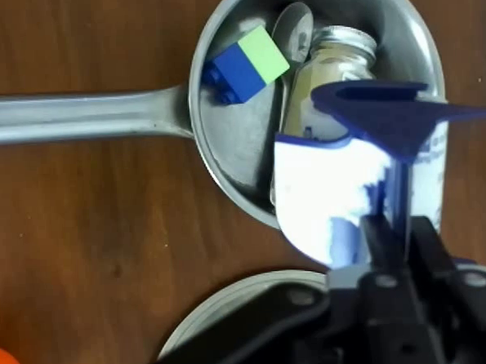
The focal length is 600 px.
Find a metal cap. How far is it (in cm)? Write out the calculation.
Position in the image: (341, 34)
Edge pixels: (315, 34), (375, 47)
Size in pixels = √((375 − 315)² + (47 − 34)²) = 61 px
True size ≈ 3.9 cm
Depth = focal length × true size ÷ size in pixels = 600 × 3.9 ÷ 61 = 38.4 cm
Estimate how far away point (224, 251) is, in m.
0.401
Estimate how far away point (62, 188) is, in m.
0.363
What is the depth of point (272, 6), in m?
0.359
